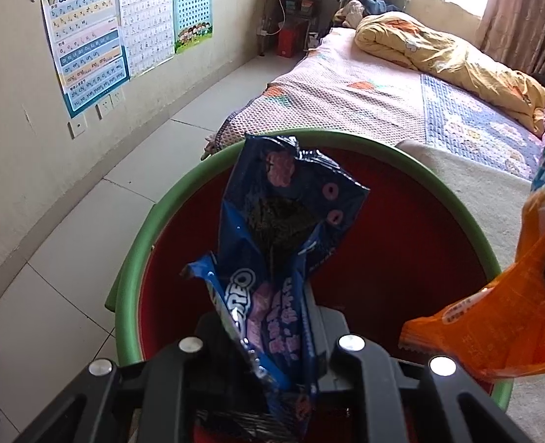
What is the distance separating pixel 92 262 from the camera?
102.8 cm

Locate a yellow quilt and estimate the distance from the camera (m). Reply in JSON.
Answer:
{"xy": [447, 55], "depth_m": 1.340}

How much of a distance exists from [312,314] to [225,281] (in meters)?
0.03

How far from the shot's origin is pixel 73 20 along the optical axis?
0.77 meters

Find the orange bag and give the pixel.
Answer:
[516,319]

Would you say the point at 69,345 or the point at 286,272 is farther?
the point at 69,345

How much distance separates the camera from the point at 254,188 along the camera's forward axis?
0.12 m

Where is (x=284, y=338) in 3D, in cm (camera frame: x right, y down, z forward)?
(0.4, 3.5, 8.5)

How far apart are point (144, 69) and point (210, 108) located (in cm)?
54.4

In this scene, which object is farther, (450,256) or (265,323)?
(450,256)

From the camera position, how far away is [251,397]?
7.1cm

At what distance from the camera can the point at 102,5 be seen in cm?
85.2

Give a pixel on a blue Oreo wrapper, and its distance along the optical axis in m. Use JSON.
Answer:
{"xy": [280, 246], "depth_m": 0.114}

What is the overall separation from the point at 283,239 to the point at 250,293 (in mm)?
27

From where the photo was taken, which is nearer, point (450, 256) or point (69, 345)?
point (450, 256)

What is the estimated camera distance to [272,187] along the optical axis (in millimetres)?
119

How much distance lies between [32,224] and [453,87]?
7.126ft

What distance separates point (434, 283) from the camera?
7.76 inches

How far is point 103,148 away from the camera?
1264 millimetres

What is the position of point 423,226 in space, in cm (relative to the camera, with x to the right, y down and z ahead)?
(11.3, 0.4, 20.5)
